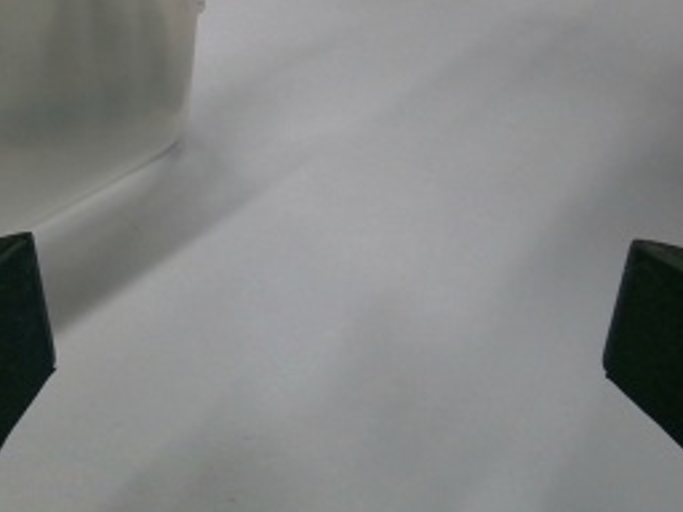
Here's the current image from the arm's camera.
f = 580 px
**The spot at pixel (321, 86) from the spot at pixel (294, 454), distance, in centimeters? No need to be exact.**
My estimate is 15 cm.

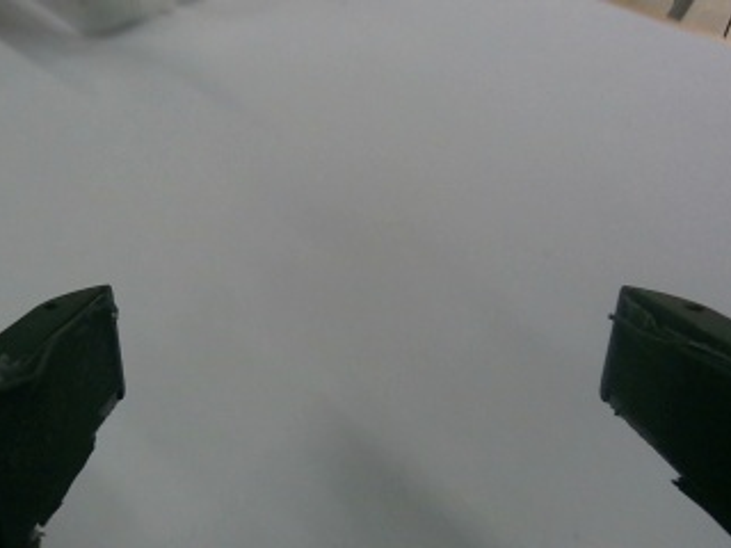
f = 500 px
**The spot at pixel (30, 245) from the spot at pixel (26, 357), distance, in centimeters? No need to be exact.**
My estimate is 15 cm.

